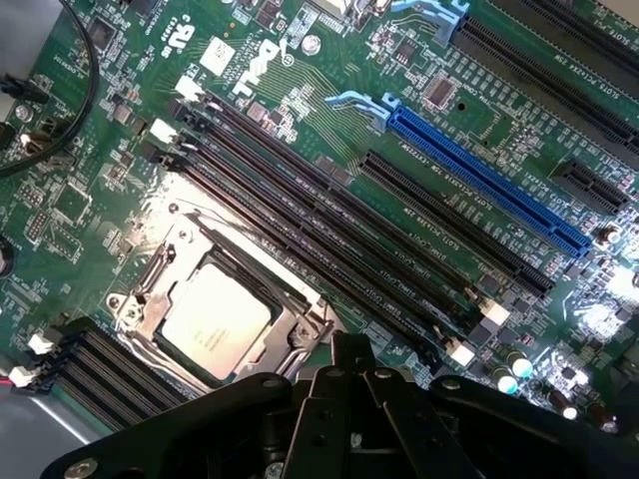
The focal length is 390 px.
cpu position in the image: [215, 319]
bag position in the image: no bag visible
